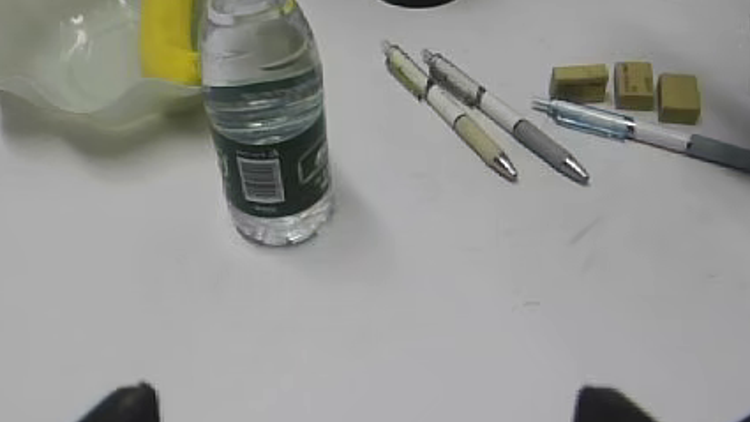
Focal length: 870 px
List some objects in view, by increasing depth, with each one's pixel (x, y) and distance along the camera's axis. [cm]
1. small yellow block: [678, 94], 51.5 cm
2. small yellow block: [583, 83], 52.3 cm
3. small yellow block: [632, 80], 52.7 cm
4. pen: [445, 73], 55.0 cm
5. pen: [406, 71], 55.5 cm

